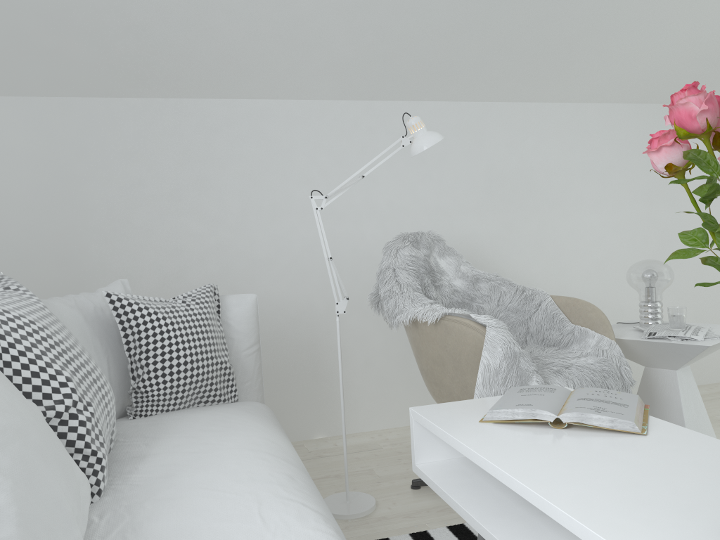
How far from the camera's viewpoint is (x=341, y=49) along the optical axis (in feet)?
8.97

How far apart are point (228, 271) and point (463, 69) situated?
1.47 metres

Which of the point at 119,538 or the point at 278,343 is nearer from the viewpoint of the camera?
the point at 119,538

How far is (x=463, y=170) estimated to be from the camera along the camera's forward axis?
319cm

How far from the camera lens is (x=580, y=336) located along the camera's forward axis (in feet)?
7.60

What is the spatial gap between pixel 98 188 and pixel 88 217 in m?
0.13

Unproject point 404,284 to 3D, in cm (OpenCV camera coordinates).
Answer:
(17, 5, 231)

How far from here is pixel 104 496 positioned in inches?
48.1

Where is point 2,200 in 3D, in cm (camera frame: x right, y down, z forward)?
(-150, -29, 262)

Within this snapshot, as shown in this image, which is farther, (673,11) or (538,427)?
(673,11)

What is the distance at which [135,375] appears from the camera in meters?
1.84

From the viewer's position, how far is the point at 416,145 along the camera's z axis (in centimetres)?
221

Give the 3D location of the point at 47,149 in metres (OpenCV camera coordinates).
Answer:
(-1.33, -0.51, 2.66)

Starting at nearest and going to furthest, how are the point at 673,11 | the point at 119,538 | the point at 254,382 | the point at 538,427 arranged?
1. the point at 119,538
2. the point at 538,427
3. the point at 254,382
4. the point at 673,11

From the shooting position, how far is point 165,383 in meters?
1.84

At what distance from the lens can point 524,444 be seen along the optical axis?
4.03ft

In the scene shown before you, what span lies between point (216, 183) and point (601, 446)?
2134 mm

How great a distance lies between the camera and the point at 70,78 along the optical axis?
2596 mm

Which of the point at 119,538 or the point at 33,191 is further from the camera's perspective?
the point at 33,191

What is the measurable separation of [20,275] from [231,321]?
3.62ft

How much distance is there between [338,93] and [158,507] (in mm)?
2221

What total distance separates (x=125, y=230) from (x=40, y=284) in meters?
0.42

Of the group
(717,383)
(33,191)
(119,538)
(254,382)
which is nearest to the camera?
(119,538)
